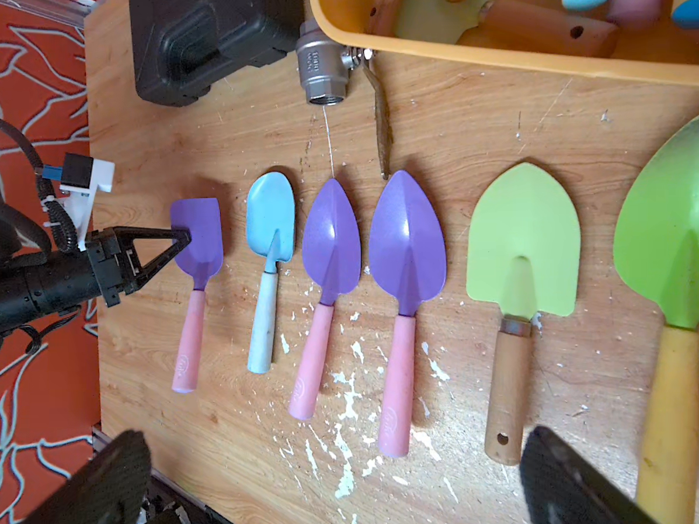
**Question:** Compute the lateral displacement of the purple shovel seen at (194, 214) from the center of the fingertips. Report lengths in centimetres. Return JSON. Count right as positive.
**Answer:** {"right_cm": -17.5}

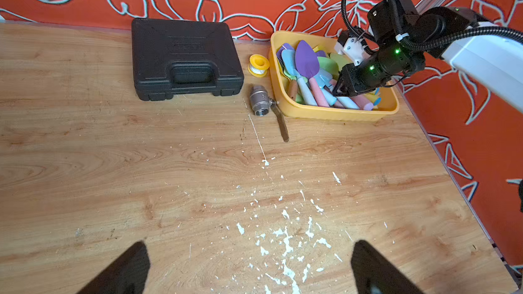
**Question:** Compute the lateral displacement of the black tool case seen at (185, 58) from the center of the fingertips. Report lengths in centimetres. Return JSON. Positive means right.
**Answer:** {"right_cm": -13.9}

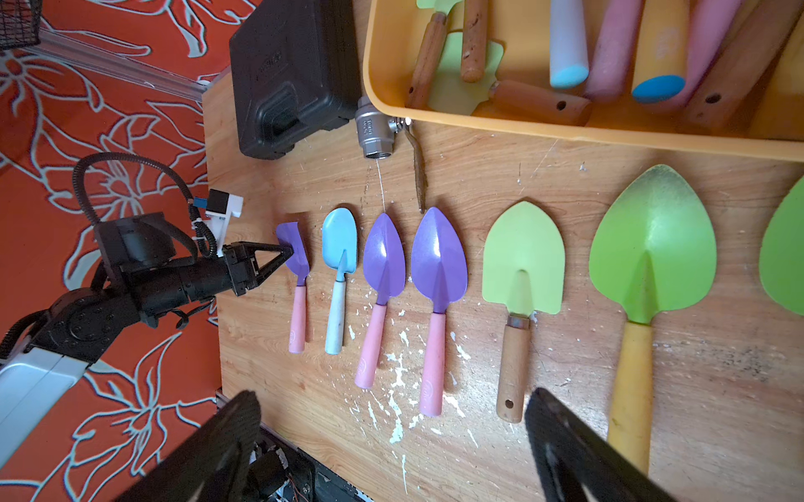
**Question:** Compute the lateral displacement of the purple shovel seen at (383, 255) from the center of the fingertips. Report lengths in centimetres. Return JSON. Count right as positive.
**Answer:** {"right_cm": -1.5}

